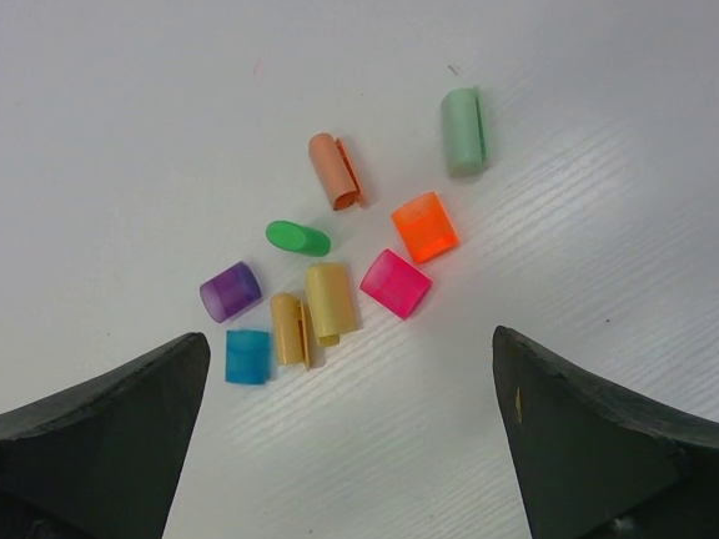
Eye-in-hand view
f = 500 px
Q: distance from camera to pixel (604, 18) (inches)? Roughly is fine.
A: 10 in
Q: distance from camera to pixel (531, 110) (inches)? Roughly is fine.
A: 10 in
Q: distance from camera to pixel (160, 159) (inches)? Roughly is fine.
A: 13 in
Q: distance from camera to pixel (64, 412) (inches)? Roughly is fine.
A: 3 in
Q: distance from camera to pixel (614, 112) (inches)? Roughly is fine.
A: 10 in
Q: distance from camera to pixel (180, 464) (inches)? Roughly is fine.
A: 5 in
